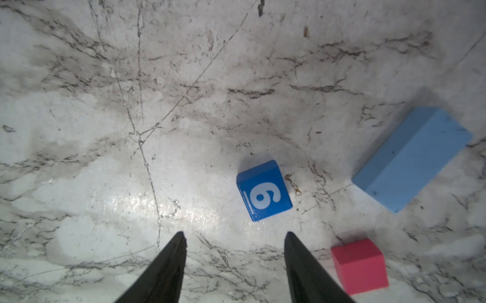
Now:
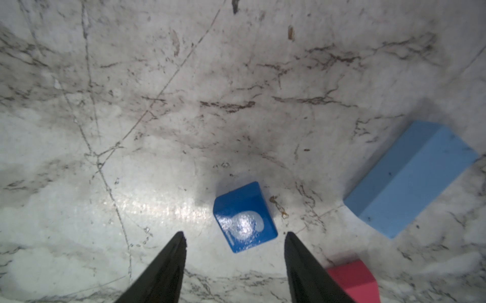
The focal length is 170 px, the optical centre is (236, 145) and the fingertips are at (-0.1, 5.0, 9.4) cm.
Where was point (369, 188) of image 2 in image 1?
[374, 166]
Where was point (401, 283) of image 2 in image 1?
[407, 264]
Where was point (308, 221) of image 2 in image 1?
[319, 198]
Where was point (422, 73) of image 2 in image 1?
[420, 65]
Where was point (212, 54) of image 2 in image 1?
[240, 49]
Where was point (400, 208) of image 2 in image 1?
[402, 184]
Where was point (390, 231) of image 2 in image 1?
[394, 206]
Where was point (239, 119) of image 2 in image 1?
[260, 104]
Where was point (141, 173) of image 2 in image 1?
[175, 150]
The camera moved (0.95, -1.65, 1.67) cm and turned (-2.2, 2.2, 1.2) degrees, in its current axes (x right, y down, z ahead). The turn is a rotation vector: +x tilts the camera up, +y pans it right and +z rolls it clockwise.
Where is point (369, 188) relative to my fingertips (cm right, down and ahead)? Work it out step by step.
Match in image 1: (374, 166)
Lens distortion: small
Without the rotation = (374, 166) rotated by (2.2, -2.2, -1.2) degrees = (363, 156)
Disparity in y = 156 − 188 = -32 px
Pixels from centre = 156 − 145 = 11 px
Depth = (focal length × move down − pixels from centre × move ahead) / disparity = (170 × (-1.65) − 11 × 1.67) / (-32) = (-280.5 − 18.37) / (-32) = -298.87 / (-32) = 9.3 cm
Right of the camera ≈ 7.3 cm
Down from the camera ≈ 2.2 cm
Offset = (right, down, depth) − fingertips = (7.3, 2.2, 9.3) − (-0.1, 5.0, 9.4) = (7.4, -2.8, -0.1) cm
Between the fingers? no
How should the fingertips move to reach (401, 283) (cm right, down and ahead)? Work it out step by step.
Match in image 1: (407, 264)
Lens distortion: small
Without the rotation = (407, 264) rotated by (2.2, -2.2, -1.2) degrees = (393, 247)
Disparity in y = 247 − 283 = -36 px
Pixels from centre = 247 − 145 = 102 px
Depth = (focal length × move down − pixels from centre × move ahead) / disparity = (170 × (-1.65) − 102 × 1.67) / (-36) = (-280.5 − 170.34) / (-36) = -450.84 / (-36) = 12.5 cm
Right of the camera ≈ 12.2 cm
Down from the camera ≈ 9.5 cm
Offset = (right, down, depth) − fingertips = (12.2, 9.5, 12.5) − (-0.1, 5.0, 9.4) = (12.3, 4.5, 3.1) cm
Between the fingers? no
